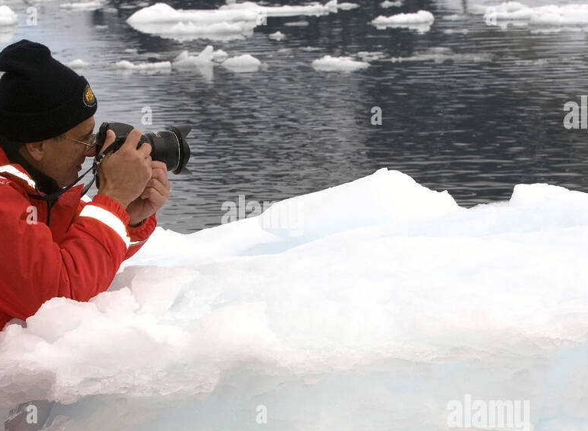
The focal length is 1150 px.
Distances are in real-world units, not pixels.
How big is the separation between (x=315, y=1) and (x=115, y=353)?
10444mm

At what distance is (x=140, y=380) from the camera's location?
2.02 metres

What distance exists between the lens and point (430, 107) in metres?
7.81

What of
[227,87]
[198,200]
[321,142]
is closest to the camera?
[198,200]

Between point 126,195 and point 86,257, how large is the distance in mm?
153

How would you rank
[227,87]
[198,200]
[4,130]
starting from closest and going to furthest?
[4,130]
[198,200]
[227,87]

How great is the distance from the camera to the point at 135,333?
205 cm

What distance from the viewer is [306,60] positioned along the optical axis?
9379mm

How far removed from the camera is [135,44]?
399 inches

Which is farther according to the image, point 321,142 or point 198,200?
point 321,142

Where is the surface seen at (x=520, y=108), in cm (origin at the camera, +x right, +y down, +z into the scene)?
(150, -71, 771)

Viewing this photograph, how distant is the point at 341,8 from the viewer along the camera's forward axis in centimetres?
1157

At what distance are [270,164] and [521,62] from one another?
325 centimetres

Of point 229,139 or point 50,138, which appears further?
point 229,139

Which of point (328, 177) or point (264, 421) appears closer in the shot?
point (264, 421)

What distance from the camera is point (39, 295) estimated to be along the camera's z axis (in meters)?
1.96

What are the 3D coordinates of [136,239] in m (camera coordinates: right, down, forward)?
(-0.32, 0.05, 2.31)

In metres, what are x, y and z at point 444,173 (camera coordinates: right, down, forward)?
(0.83, -0.23, 6.38)

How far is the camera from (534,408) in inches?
83.1

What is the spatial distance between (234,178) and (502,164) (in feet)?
4.98

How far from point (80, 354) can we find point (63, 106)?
0.43 m

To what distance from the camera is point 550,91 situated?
814cm

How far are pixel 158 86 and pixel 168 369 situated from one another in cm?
664
